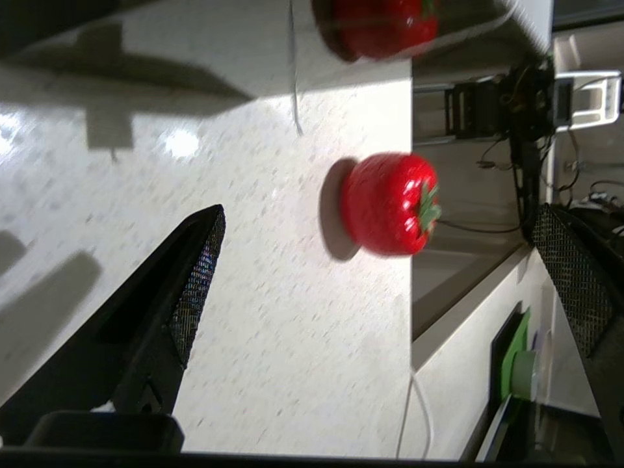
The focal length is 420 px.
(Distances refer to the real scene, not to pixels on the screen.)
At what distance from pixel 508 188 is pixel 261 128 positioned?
1.200 metres

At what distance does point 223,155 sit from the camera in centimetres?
22.2

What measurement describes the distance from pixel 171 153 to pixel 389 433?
0.347m

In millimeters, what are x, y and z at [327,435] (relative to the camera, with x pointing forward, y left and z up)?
(318, -13, -154)

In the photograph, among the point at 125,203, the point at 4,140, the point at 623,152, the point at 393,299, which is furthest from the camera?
the point at 623,152

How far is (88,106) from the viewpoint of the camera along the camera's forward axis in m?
0.167

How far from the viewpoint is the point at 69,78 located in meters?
0.161

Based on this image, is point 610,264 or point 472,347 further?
point 472,347

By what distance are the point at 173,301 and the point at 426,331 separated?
567mm

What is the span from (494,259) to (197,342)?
0.944 metres

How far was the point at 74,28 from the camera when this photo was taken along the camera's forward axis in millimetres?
113

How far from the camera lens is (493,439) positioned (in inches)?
25.86

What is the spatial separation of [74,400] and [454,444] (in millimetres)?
642

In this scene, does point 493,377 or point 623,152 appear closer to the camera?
point 493,377

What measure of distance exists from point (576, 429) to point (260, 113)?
74.3 centimetres

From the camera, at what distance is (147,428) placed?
0.060m

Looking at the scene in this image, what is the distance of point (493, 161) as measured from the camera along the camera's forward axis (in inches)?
47.29

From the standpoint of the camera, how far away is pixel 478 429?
0.698m

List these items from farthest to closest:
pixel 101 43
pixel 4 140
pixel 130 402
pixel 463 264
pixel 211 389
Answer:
pixel 463 264 > pixel 211 389 > pixel 4 140 > pixel 101 43 > pixel 130 402

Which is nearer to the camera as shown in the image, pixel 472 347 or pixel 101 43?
pixel 101 43

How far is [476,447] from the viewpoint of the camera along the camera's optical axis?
667 millimetres

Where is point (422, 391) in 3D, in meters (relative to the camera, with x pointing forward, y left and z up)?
(0.475, -0.130, -0.183)

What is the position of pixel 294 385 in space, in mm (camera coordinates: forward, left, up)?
(282, 11, -102)
